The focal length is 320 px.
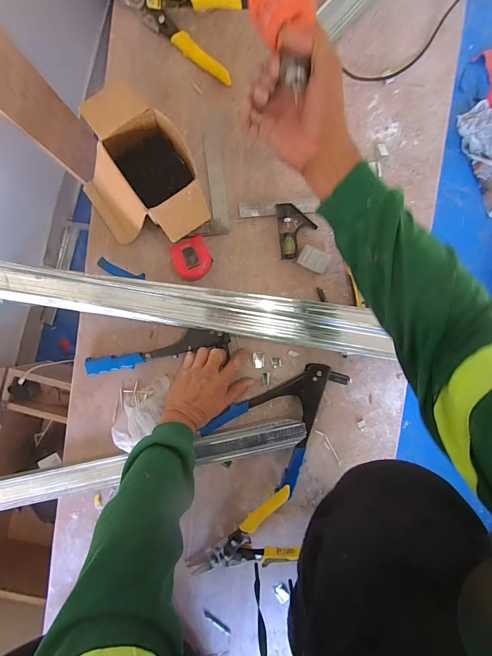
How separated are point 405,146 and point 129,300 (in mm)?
547

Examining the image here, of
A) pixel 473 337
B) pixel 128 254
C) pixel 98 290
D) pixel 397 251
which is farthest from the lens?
pixel 128 254

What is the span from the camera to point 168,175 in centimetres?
51.5

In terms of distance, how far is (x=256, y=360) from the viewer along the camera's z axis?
1.854 ft

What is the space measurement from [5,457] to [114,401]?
68.7 cm

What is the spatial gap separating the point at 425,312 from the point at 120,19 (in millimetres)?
636

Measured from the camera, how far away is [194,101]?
1.800ft

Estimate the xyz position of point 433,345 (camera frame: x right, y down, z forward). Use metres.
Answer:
(0.185, 0.018, 0.314)

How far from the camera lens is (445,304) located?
30.7cm

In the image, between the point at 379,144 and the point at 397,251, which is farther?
the point at 379,144

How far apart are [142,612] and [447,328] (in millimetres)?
354

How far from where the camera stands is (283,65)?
350 mm

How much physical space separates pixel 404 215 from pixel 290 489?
445 mm

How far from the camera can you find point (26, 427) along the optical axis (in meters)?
1.004

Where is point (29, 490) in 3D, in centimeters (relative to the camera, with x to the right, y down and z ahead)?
(-36.2, 27.2, 51.0)

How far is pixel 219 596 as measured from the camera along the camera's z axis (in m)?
0.554

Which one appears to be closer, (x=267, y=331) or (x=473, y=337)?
(x=473, y=337)

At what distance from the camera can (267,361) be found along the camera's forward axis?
565 mm

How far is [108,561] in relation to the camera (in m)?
0.244

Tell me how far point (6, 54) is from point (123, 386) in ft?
1.728

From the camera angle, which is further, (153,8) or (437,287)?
(153,8)

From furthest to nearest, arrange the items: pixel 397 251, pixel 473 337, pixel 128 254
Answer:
pixel 128 254 → pixel 397 251 → pixel 473 337

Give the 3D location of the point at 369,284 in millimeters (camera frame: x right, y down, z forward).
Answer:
(140, -48, 362)
